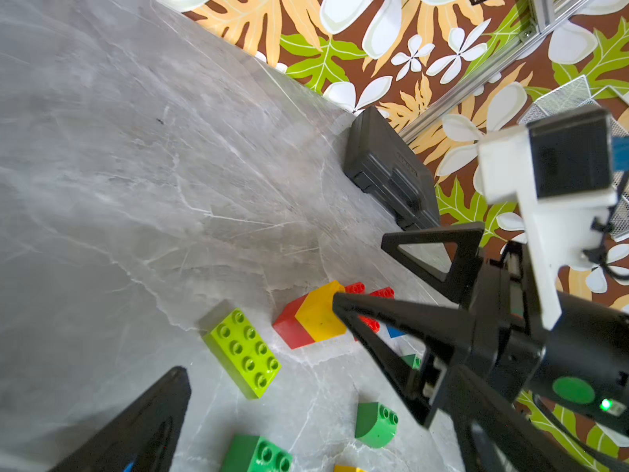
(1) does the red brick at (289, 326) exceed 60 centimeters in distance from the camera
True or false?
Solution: false
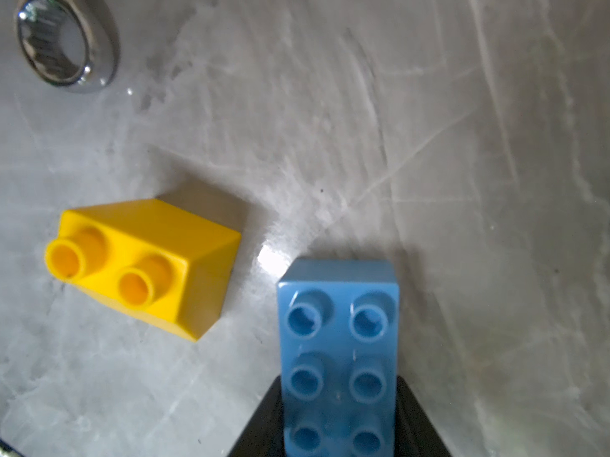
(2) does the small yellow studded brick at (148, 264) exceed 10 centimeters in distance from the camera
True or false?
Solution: false
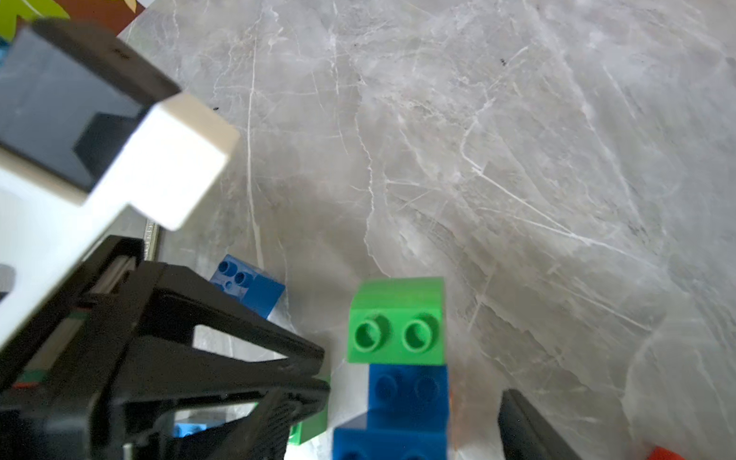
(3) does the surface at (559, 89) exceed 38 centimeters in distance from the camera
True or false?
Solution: false
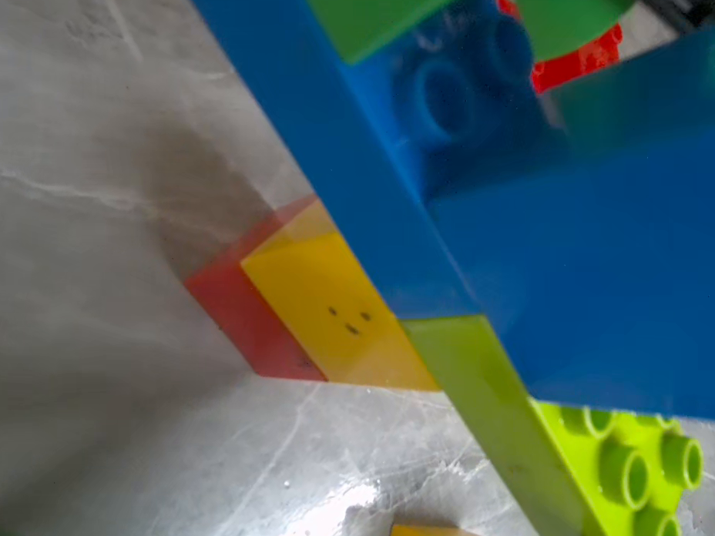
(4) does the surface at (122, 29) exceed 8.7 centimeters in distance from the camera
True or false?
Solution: true
